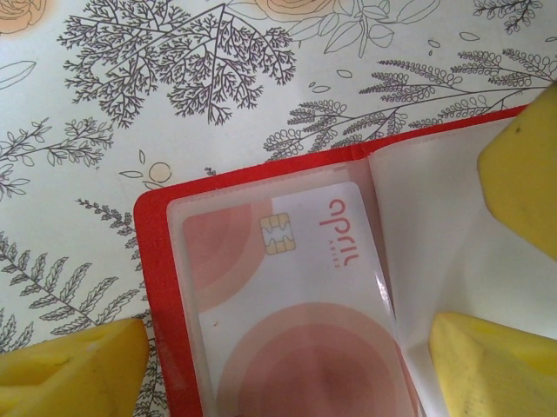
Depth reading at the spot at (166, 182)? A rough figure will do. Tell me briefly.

Roughly 11 centimetres.

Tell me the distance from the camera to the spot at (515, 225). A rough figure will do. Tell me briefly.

Roughly 7 centimetres.

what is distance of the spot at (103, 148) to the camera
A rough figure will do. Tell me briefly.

Looks like 11 centimetres.

